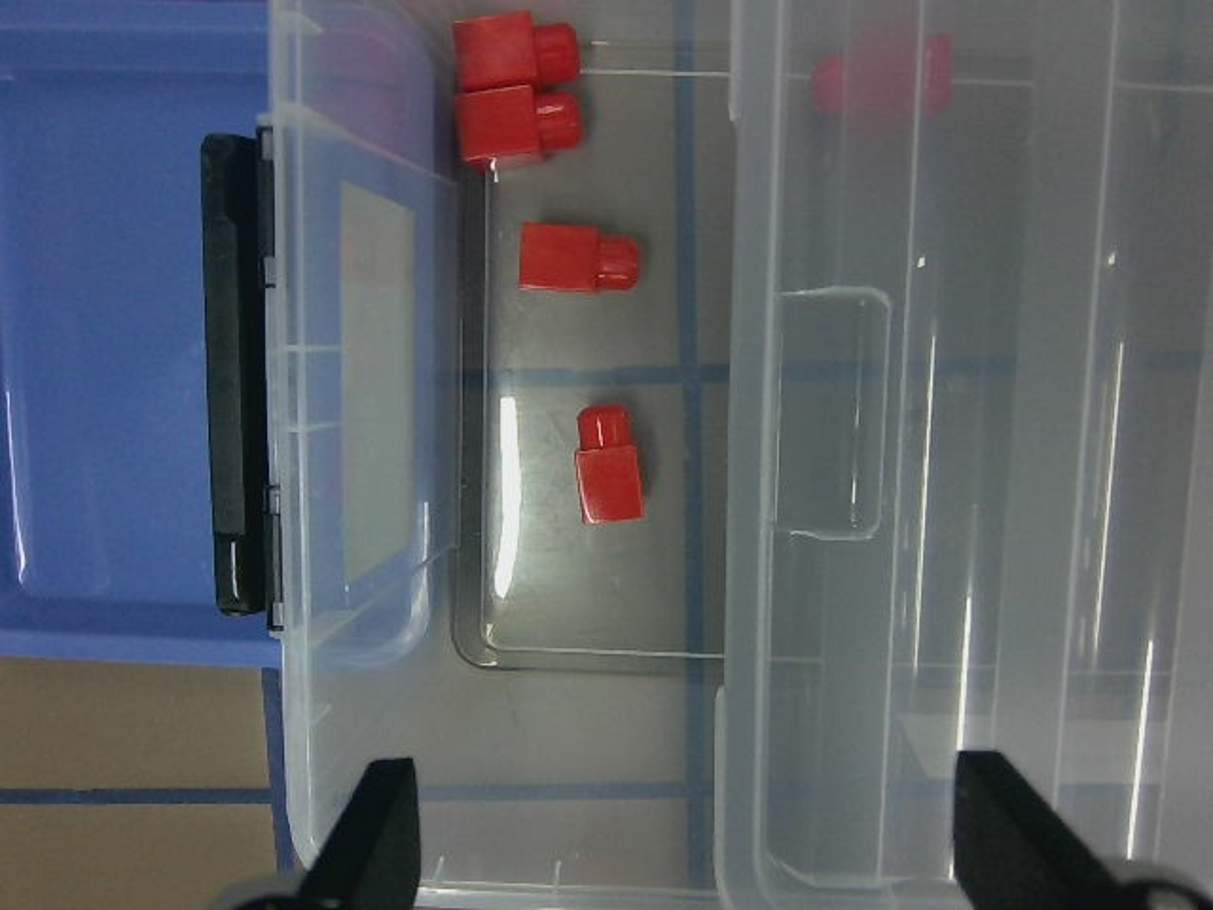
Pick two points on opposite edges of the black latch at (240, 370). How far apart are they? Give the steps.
Actual span: about 17.4 cm
Endpoints: (236, 137), (245, 613)
Span in the image = sqrt((245 - 236)^2 + (613 - 137)^2) = 476 px
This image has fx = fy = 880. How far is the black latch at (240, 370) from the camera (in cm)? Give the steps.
Depth = focal length * actual span / span in the image = 880 * 17.4 / 476 = 32.2 cm
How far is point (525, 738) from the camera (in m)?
0.495
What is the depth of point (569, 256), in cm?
41.8
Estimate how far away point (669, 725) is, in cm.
49.2
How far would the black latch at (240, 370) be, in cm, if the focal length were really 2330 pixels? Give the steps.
Depth = focal length * actual span / span in the image = 2330 * 17.4 / 476 = 85.2 cm
